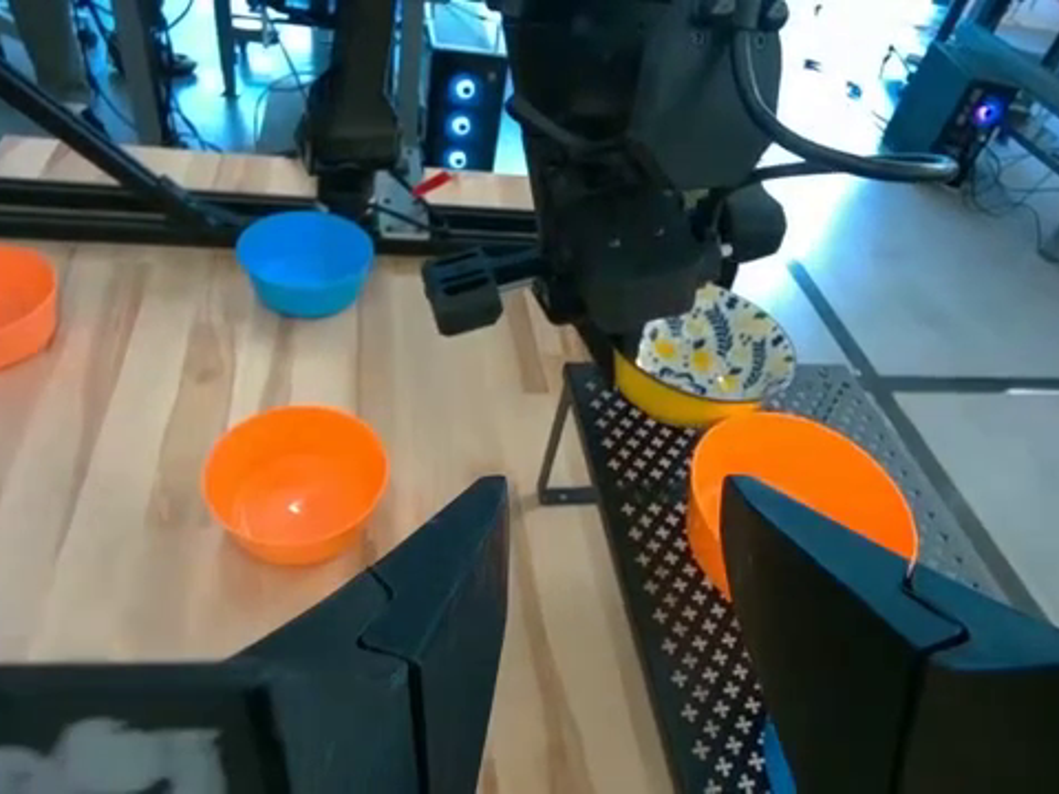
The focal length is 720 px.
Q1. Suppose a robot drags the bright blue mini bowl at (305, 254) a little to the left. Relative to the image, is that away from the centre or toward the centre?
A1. away from the centre

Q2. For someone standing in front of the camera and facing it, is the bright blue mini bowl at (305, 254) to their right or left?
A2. right

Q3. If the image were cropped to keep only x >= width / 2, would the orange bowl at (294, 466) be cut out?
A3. yes

